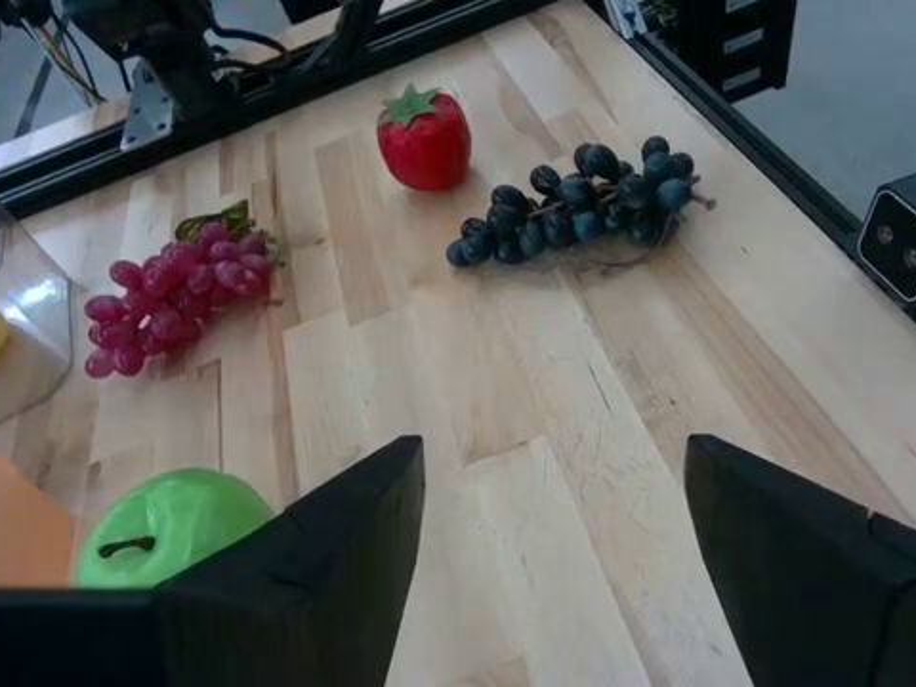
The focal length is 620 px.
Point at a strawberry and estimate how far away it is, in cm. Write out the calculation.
Location: (424, 140)
Edge pixels: (423, 92), (423, 189)
Apparent size = 189 - 92 = 97 px
Real size ~ 6.4 cm
Depth = focal length * real size / apparent size = 620 * 6.4 / 97 = 40.9 cm
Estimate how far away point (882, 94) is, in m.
1.704
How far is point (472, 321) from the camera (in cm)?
36.7
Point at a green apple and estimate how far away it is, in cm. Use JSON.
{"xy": [172, 531], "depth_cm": 24.8}
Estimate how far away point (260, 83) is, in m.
0.590
